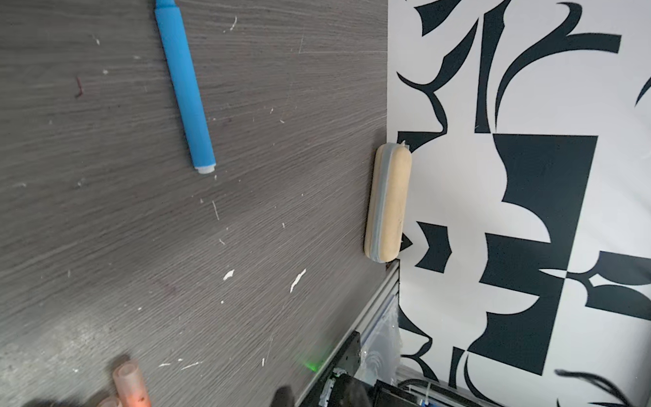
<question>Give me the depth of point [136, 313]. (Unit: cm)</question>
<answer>21.5 cm</answer>
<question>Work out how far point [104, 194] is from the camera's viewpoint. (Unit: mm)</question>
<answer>191 mm</answer>
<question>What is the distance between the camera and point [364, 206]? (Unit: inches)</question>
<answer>20.6 in</answer>
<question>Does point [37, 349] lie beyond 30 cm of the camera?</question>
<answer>nope</answer>
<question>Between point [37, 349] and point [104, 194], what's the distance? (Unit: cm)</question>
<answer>8.5 cm</answer>
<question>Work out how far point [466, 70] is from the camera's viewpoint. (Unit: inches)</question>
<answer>21.3 in</answer>
